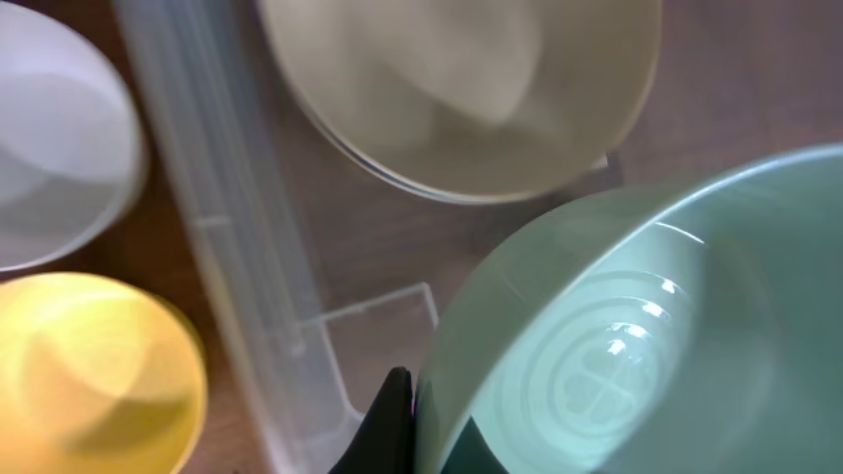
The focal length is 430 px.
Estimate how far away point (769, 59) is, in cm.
33.4
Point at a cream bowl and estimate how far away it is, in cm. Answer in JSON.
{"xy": [461, 79], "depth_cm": 25.3}
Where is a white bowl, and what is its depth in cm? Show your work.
Position in the image: (53, 146)
Edge pixels: (73, 32), (73, 250)
Apparent size = 250 - 32 = 218 px
True size: about 10.9 cm
Distance from the camera = focal length * true size / apparent size = 430 * 10.9 / 218 = 21.5 cm
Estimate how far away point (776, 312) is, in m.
0.134
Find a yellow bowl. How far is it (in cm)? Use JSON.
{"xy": [92, 369], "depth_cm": 23.6}
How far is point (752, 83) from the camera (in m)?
0.331
